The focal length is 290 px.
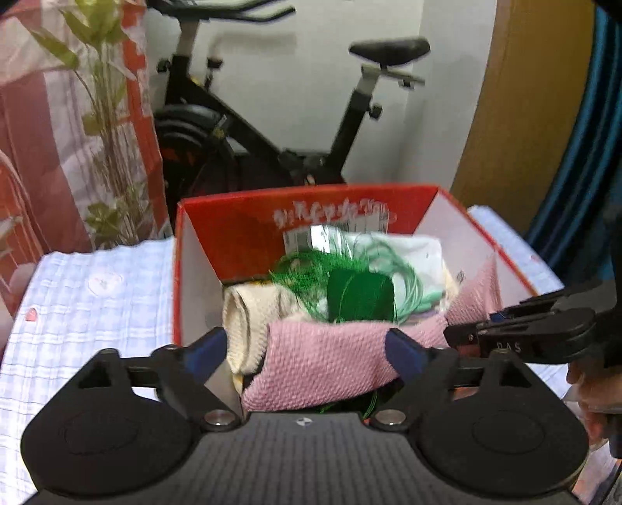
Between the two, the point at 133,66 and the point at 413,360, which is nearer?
the point at 413,360

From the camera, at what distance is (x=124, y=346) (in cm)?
25.3

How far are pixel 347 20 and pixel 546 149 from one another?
2.544 feet

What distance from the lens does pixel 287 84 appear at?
3.026 ft

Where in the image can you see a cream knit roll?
(253, 311)

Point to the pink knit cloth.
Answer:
[331,365]

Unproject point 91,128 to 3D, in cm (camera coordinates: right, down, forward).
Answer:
(-44.2, -27.2, 42.1)

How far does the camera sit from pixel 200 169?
0.856 meters

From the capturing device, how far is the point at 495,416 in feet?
0.167

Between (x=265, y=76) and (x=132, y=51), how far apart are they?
52.3 cm

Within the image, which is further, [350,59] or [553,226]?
[350,59]

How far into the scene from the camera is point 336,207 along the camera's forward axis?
11.29 inches

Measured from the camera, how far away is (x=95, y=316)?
0.893ft

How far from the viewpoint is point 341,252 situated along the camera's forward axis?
0.285 metres

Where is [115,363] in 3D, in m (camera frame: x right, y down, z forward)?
(-0.064, 0.034, 0.076)

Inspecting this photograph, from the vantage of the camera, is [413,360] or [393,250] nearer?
[413,360]

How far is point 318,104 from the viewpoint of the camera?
100.5 centimetres

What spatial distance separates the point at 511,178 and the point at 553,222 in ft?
0.673

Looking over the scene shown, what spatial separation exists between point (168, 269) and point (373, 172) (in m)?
1.160

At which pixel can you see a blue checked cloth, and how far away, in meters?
[89,311], 0.275 meters
